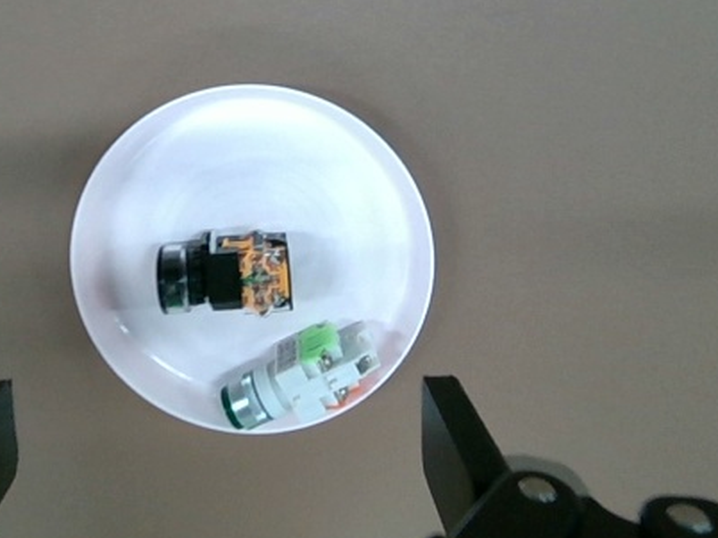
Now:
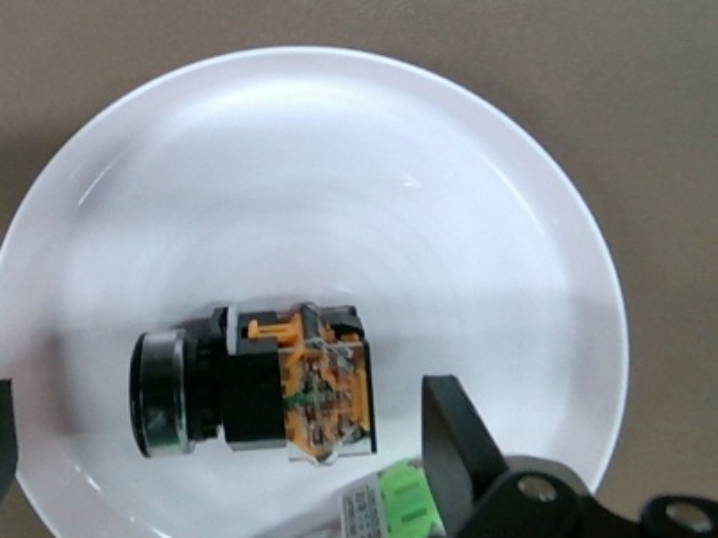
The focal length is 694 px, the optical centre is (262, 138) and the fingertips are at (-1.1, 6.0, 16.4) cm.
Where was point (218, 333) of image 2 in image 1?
[205, 243]
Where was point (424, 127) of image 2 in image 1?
[324, 130]
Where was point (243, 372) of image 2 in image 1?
[219, 264]
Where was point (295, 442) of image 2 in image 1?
[247, 303]
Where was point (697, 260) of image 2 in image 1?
[480, 208]
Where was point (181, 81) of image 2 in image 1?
[183, 103]
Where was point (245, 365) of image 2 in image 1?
[220, 260]
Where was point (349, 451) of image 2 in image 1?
[277, 309]
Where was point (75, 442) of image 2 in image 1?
[123, 313]
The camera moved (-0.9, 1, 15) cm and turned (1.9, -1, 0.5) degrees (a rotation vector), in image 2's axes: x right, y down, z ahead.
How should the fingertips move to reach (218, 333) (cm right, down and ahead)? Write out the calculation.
In image 1: (205, 243)
Lens distortion: small
With the camera's turn undone = (205, 243) rotated by (-1.9, 1, -0.5) degrees = (218, 267)
Shift in y = 267 - 333 = -66 px
Pixels from centre = 267 - 138 = 129 px
Depth = (focal length * move down - pixels from centre * move ahead) / shift = (694 * 1 - 129 * 15) / (-66) = (694 - 1935) / (-66) = -1241 / (-66) = 18.8 cm
Right of the camera = (x - centre x) * depth / focal length = (218 - 262) * 18.8 / 694 = -1.2 cm
Down from the camera = (y - centre y) * depth / focal length = (333 - 138) * 18.8 / 694 = 5.3 cm
Offset = (right, down, depth) - fingertips = (-1.2, 5.3, 18.8) - (-1.1, 6.0, 16.4) = (-0.1, -0.7, 2.4) cm
Would the fingertips close on that exact spot? no
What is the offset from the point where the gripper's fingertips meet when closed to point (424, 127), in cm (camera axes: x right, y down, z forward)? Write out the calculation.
In image 1: (324, 130)
Lens distortion: small
With the camera's turn undone = (324, 130) rotated by (-1.9, 1, -0.5) degrees = (336, 152)
Shift in x = 336 - 424 = -88 px
Pixels from centre = 336 - 262 = 74 px
Depth = (focal length * move right - pixels from centre * move ahead) / shift = (694 * (-0.9) - 74 * 15) / (-88) = (-624.6 - 1110) / (-88) = -1734.6 / (-88) = 19.7 cm
Right of the camera = (x - centre x) * depth / focal length = (424 - 262) * 19.7 / 694 = 4.6 cm
Down from the camera = (y - centre y) * depth / focal length = (127 - 138) * 19.7 / 694 = -0.3 cm
Offset = (right, down, depth) - fingertips = (4.6, -0.3, 19.7) - (-1.1, 6.0, 16.4) = (5.7, -6.3, 3.3) cm
Would the fingertips close on that exact spot? no
